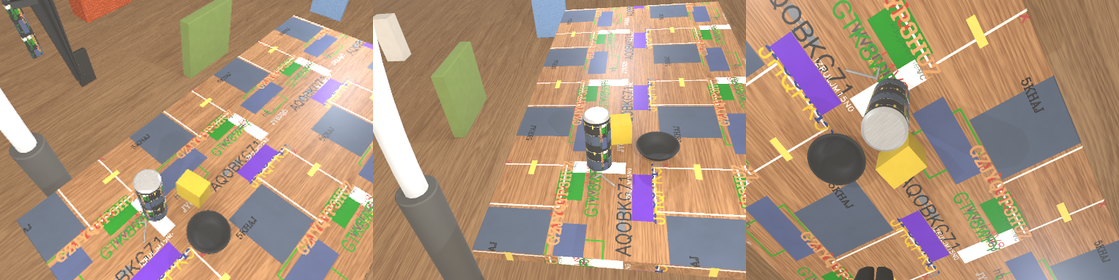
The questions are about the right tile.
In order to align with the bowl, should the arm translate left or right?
left
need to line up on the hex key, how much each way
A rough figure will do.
left: 4 cm, then up: 0 cm
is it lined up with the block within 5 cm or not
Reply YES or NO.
NO
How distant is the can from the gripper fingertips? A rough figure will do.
24 cm
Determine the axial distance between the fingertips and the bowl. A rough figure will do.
38 cm
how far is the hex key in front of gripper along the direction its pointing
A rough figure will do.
37 cm
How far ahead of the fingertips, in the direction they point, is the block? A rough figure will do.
32 cm
